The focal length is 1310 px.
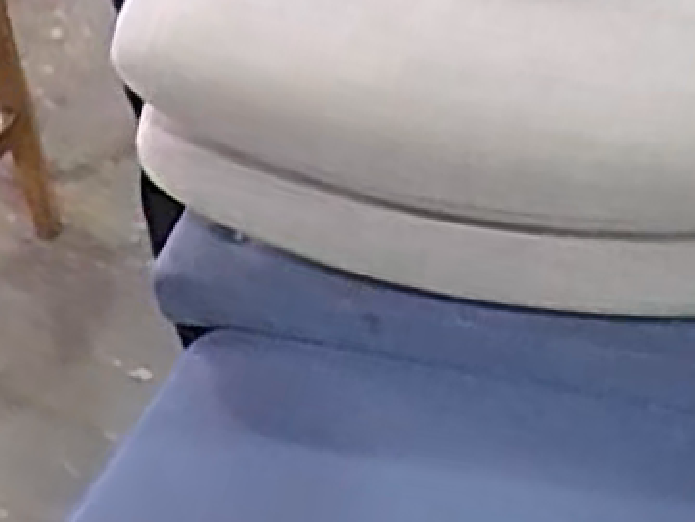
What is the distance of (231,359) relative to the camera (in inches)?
28.82

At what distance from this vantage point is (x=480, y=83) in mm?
618

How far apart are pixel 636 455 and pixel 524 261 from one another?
112 millimetres

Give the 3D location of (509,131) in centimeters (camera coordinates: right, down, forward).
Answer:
(7.6, -6.1, 61.3)

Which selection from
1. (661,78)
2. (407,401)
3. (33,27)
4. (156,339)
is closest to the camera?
(661,78)

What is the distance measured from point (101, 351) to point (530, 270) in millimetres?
1234

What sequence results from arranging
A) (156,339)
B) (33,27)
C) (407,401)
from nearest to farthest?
(407,401) → (156,339) → (33,27)

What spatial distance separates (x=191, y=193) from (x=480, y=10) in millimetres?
181

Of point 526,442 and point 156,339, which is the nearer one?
point 526,442

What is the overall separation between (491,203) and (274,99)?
123 mm

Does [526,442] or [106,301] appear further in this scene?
[106,301]

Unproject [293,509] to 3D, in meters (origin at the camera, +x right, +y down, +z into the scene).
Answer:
(-0.026, 0.120, 0.636)

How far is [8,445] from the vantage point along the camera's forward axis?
1.665 meters

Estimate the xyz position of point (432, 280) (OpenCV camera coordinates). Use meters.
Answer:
(0.044, 0.010, 0.682)

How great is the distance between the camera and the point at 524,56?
0.649 m

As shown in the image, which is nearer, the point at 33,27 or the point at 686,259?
the point at 686,259

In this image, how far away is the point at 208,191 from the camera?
27.75 inches

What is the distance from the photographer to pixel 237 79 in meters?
0.673

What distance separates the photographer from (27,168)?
2.136 m

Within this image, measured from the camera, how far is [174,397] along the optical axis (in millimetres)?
722

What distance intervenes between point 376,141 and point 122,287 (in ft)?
4.154

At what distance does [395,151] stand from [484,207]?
5.2cm

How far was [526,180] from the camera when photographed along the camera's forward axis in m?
0.621
